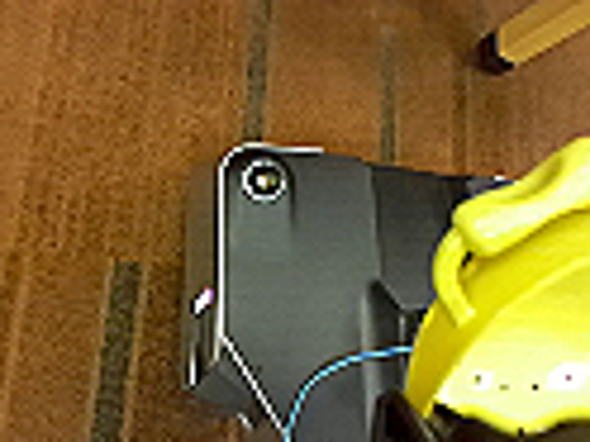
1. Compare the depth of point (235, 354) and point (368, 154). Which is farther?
point (368, 154)
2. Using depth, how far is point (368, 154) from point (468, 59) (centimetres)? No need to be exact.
46 cm
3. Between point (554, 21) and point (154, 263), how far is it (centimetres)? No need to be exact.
102 cm
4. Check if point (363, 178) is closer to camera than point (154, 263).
yes
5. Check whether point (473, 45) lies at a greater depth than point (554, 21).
yes
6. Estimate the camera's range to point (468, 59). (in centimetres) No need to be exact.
116 cm
